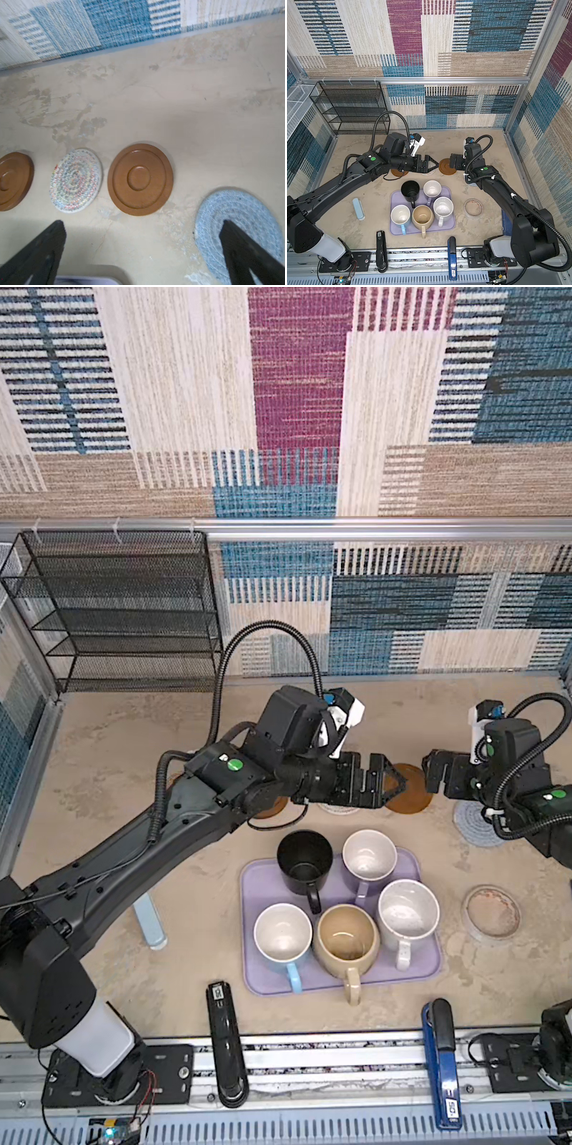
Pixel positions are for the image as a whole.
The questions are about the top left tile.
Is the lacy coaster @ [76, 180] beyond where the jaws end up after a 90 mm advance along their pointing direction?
Yes.

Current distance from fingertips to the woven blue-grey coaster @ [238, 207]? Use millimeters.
185 mm.

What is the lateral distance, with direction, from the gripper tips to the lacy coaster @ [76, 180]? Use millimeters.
117 mm to the left.

